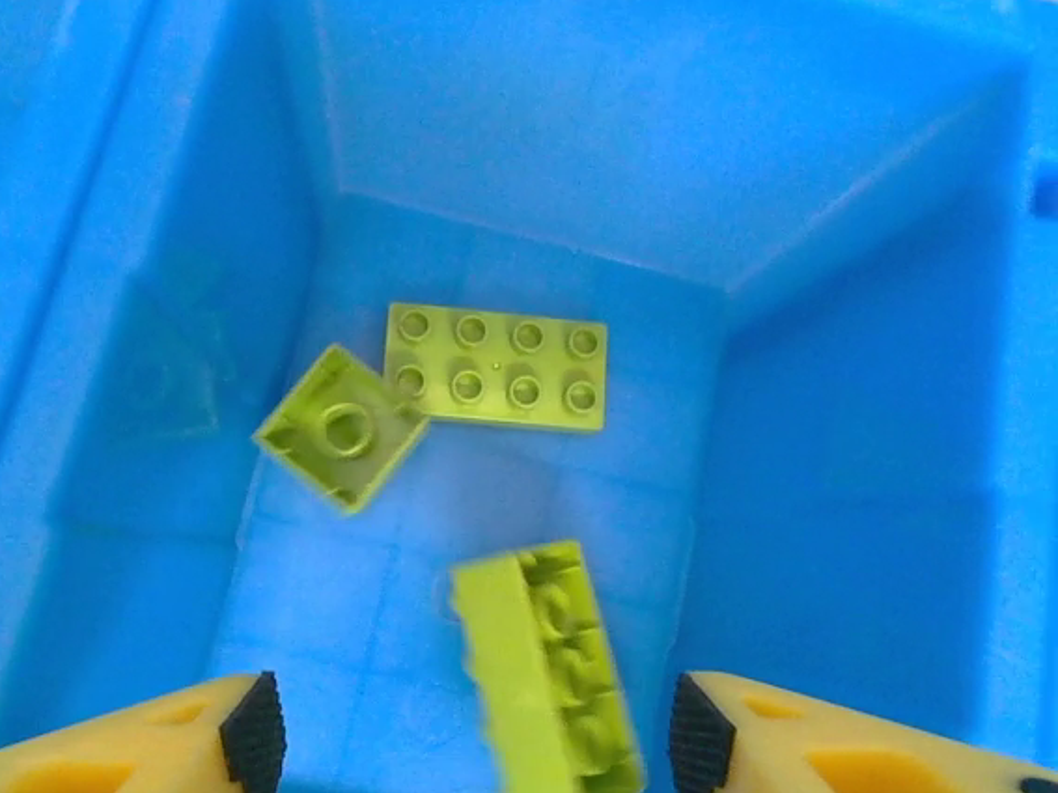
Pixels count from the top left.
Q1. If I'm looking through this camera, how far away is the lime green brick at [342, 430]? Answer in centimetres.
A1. around 19 cm

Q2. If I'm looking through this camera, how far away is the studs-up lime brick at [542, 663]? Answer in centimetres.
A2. around 16 cm

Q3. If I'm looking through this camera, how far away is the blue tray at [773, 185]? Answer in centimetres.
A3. around 17 cm

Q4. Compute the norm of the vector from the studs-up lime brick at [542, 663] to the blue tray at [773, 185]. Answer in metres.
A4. around 0.12 m

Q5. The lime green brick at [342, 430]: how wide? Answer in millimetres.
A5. around 33 mm

